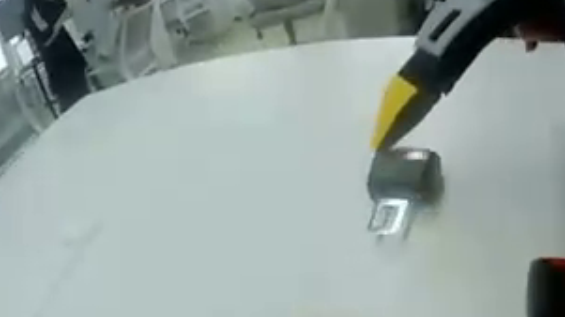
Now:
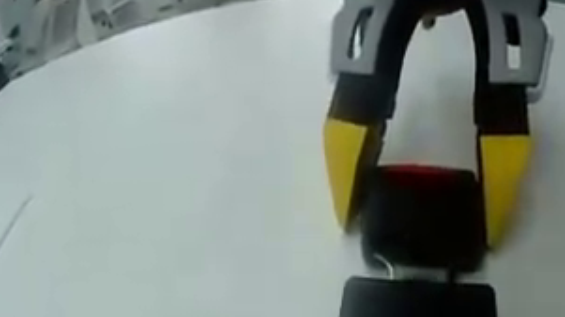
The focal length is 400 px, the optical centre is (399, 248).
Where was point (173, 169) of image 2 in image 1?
[214, 218]
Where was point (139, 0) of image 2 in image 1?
[213, 11]
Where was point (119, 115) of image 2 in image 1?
[178, 159]
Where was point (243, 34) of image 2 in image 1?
[287, 86]
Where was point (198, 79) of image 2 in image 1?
[243, 132]
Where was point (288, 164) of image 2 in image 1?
[296, 223]
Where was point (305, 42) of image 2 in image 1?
[336, 99]
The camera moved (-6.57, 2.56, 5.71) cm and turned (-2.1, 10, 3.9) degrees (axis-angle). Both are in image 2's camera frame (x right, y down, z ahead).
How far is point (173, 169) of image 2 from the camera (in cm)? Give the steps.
In image 1: (214, 218)
Lens distortion: too large to triangulate
Depth by eye ≈ 21.8 cm
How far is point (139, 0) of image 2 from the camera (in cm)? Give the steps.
In image 1: (213, 11)
Lens distortion: too large to triangulate
Depth by eye ≈ 271.3 cm
